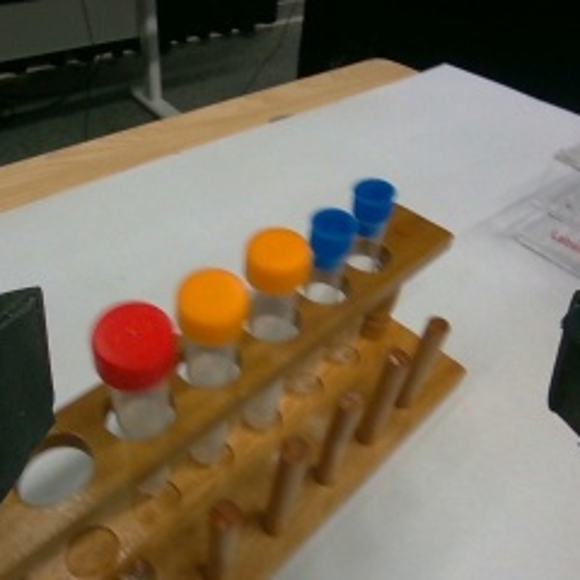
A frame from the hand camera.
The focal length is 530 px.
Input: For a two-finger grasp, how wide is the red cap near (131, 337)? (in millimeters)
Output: 19mm
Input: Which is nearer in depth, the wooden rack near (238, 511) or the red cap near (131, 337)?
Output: The red cap
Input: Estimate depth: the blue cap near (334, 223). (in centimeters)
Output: 18.4cm
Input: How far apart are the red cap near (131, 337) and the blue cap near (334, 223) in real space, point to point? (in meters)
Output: 0.089m
